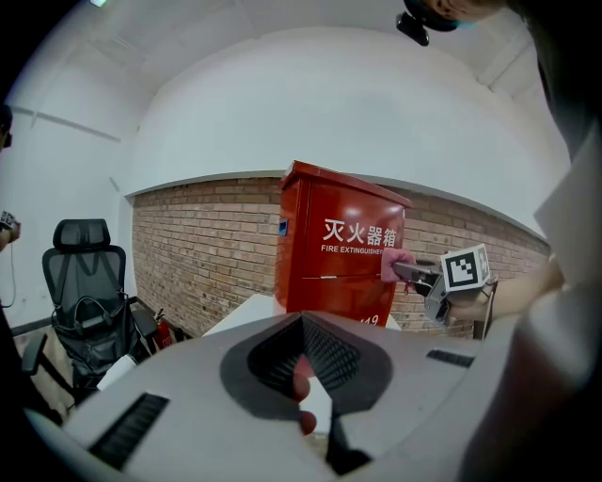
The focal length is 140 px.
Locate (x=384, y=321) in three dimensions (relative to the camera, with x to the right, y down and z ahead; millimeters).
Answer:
(265, 250, 372)

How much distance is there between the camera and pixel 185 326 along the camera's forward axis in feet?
3.356

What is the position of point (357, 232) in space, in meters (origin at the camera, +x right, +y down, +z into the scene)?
(0.129, -0.022, 0.302)

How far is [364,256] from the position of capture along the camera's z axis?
1.035 ft

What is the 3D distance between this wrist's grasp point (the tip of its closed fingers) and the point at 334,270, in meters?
0.196

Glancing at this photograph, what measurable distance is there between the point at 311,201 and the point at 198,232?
100.4cm

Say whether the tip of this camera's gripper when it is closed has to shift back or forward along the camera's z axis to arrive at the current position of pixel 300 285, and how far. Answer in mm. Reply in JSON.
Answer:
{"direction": "forward", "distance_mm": 163}

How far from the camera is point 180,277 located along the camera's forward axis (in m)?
0.980

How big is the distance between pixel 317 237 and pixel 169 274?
1462 mm

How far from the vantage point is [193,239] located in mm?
924

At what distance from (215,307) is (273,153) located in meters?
1.086

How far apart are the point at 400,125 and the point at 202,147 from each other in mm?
1156

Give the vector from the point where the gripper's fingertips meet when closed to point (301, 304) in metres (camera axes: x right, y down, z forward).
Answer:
(-0.004, 0.075, 0.167)

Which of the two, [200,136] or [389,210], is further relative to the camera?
[200,136]

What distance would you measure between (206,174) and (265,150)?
1.307ft

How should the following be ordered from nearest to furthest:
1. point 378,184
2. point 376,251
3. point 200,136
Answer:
point 376,251 → point 378,184 → point 200,136

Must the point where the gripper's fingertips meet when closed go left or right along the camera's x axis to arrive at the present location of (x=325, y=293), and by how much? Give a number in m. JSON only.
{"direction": "right", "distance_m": 0.048}

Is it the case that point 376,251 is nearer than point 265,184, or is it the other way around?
point 376,251

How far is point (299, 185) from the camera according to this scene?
257 mm

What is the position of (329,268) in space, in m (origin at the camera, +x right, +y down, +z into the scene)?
(0.063, 0.056, 0.290)

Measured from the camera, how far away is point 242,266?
2.780ft

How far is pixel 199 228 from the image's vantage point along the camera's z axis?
905 millimetres

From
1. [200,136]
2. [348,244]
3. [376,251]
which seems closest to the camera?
[348,244]

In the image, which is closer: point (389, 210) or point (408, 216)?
point (389, 210)

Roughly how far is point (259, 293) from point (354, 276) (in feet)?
2.254

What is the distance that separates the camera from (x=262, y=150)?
0.641 meters

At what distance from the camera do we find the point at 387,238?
33.4 cm
